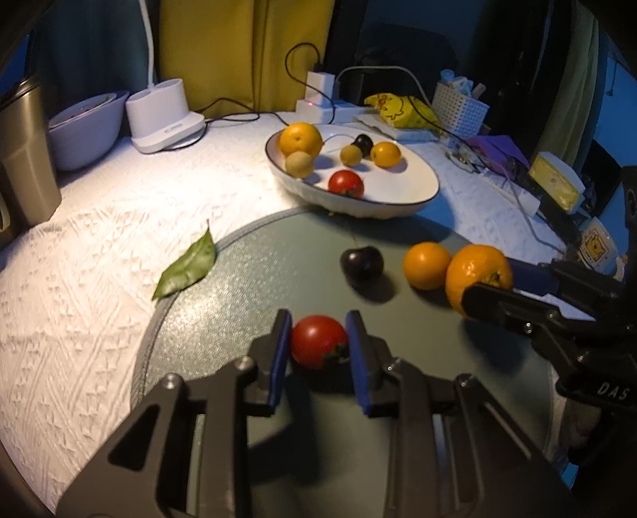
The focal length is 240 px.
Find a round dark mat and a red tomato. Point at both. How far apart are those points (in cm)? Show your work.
Round dark mat: at (247, 279), depth ≈ 14.8 cm
Red tomato: at (319, 341), depth ≈ 10.2 cm
Offset across the image ≈ 5.0 cm
Depth offset = 14.8 − 10.2 = 4.6 cm
Total distance = √(offset across the image² + depth offset²) = √(5.0² + 4.6²) = 6.8 cm
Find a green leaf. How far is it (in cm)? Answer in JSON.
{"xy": [187, 269], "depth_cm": 14.3}
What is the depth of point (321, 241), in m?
0.179
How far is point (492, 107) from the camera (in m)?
0.661
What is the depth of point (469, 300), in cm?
10.3
